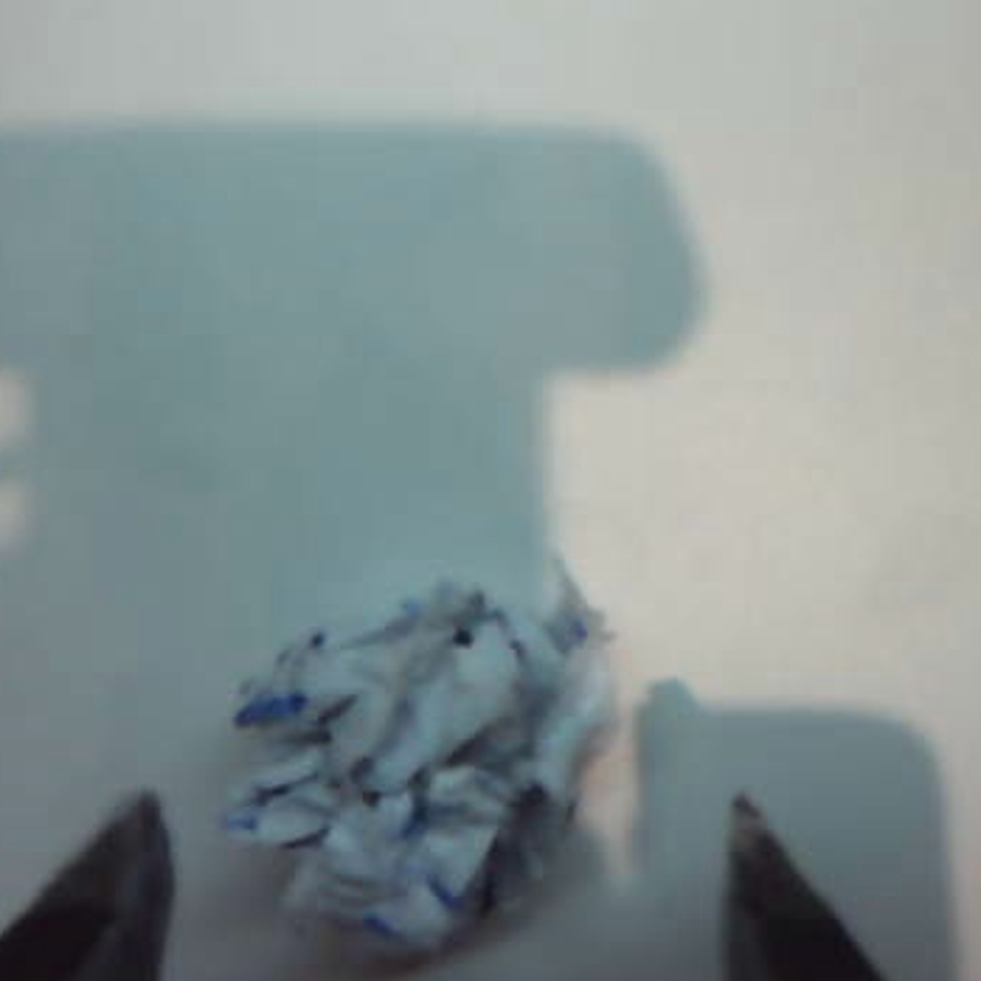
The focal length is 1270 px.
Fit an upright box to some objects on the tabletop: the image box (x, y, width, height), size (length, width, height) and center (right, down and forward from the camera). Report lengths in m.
- crumpled paper ball: [225, 582, 388, 371]; [0.032, 0.028, 0.025]; [-0.007, 0.022, 0.124] m

